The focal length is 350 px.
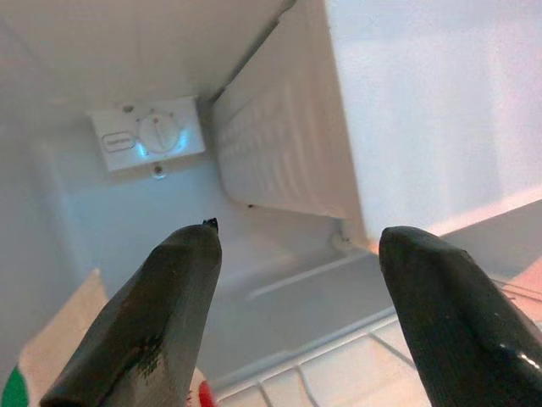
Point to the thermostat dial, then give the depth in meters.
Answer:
(158, 134), 0.292 meters

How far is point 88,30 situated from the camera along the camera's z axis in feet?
0.51

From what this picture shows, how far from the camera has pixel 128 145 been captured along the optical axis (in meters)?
0.28

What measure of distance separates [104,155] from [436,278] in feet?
0.90

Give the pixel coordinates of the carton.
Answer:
(51, 355)

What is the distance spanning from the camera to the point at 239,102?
0.25 meters

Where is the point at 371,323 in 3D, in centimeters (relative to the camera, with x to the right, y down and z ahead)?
(7.4, 9.0, 25.9)

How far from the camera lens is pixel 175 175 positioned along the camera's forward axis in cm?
34.4

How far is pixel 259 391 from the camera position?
0.22 meters

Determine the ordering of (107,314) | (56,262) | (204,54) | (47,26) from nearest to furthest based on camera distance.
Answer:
(107,314) < (47,26) < (204,54) < (56,262)

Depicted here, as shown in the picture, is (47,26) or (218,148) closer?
(47,26)

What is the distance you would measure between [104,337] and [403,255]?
2.67 inches

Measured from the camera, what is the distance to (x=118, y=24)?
15.6cm

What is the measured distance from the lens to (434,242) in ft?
0.26

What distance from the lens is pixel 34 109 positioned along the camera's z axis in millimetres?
232

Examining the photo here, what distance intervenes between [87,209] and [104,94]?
0.13 meters

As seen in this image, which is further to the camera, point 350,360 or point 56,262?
point 56,262

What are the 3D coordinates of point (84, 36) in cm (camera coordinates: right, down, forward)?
(-8.7, -7.7, 15.8)

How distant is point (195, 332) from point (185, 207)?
281 mm
